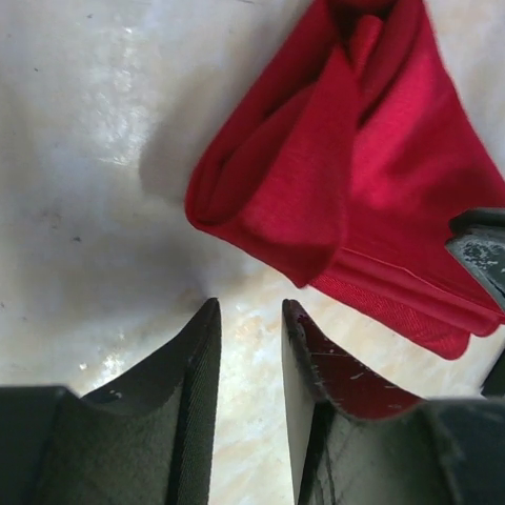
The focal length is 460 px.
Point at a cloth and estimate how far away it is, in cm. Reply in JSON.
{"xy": [344, 163], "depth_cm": 11.9}
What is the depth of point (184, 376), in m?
0.085
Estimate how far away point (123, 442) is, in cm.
4.6
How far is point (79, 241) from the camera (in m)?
0.112
